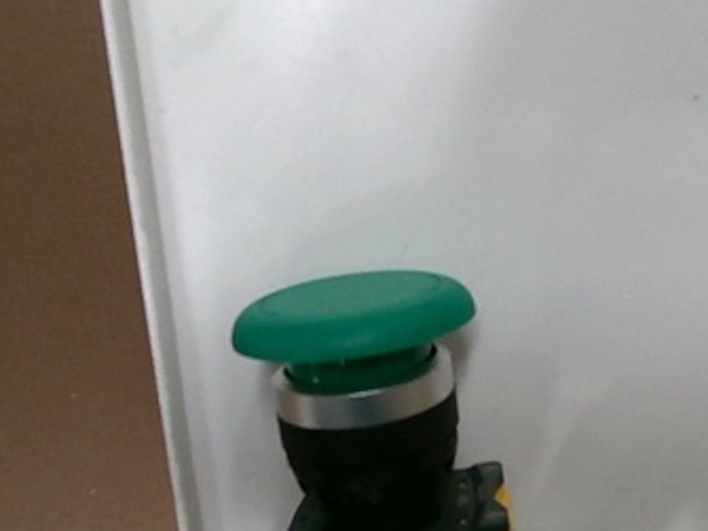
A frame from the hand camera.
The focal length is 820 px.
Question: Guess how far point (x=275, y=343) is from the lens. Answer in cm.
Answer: 13.6 centimetres

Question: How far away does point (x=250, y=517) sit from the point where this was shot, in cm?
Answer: 22.0 centimetres

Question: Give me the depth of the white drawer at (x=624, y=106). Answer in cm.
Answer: 19.5 centimetres

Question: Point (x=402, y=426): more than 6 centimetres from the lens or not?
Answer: yes

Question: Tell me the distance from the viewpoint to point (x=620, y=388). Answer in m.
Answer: 0.205 metres

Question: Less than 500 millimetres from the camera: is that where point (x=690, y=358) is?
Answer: yes

